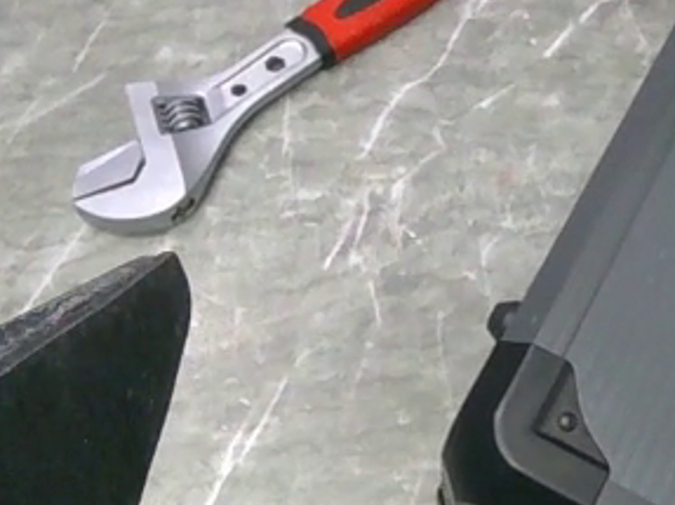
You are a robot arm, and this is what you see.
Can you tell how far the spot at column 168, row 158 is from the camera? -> about 0.442 m
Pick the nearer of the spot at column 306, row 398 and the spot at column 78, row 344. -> the spot at column 78, row 344
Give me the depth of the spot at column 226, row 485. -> about 0.396 m
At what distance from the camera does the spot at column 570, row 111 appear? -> about 0.461 m
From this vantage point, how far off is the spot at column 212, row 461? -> about 0.401 m
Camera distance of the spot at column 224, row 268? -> about 0.435 m
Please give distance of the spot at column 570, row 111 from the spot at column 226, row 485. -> about 0.221 m
